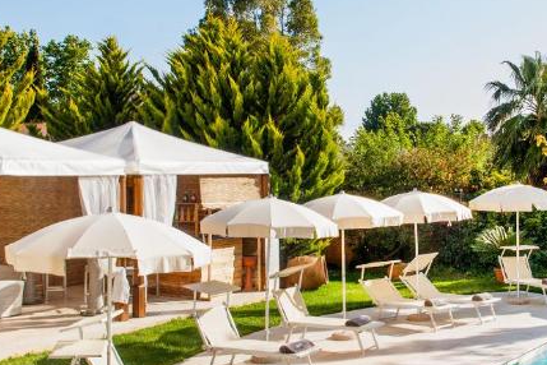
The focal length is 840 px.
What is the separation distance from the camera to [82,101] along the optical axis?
22595 mm

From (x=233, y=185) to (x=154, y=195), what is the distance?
13.8 feet

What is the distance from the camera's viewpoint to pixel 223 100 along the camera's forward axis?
20088mm

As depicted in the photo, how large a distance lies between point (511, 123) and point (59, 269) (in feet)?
92.3

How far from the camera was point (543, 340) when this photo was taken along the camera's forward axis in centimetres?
1277

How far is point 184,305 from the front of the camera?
16783 millimetres

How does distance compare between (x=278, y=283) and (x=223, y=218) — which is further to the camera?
(x=278, y=283)

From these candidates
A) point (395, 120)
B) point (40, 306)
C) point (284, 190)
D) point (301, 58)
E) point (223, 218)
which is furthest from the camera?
point (301, 58)

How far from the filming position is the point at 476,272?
2164 centimetres

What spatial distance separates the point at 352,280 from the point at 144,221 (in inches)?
509

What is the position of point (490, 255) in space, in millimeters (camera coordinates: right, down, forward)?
(5659, 1905, 21367)

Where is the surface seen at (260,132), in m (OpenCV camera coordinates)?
(-0.26, -1.15, 19.63)

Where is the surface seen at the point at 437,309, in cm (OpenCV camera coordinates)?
(306, 236, 1526)

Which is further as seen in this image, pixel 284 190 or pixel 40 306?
pixel 284 190

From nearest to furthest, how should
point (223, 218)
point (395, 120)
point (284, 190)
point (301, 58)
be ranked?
1. point (223, 218)
2. point (284, 190)
3. point (395, 120)
4. point (301, 58)

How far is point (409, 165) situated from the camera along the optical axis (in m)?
22.9

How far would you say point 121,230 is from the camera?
7.96 m

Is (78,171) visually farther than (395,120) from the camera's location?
No

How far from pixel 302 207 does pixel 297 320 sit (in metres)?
1.64

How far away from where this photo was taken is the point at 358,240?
2233 cm

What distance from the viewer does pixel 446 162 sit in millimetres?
22922

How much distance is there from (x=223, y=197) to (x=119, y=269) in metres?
5.84

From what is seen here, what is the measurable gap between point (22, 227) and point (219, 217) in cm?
765
